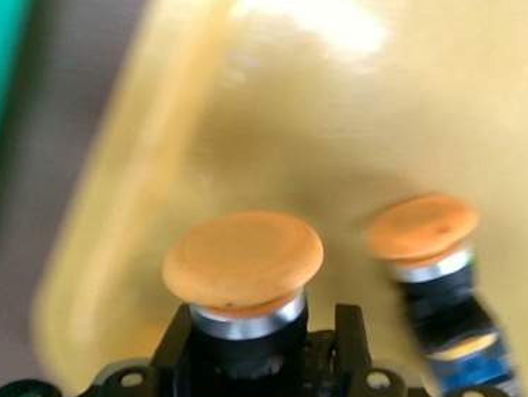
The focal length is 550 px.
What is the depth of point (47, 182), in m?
0.201
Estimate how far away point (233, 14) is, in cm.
19.3
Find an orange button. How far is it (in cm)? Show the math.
Location: (240, 263)
Edges: (164, 264), (320, 264)
Apparent size = 320 - 164 = 156 px
Physical size ≈ 3.9 cm
Depth = focal length · physical size / apparent size = 550 · 3.9 / 156 = 13.8 cm
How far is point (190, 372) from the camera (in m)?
0.139
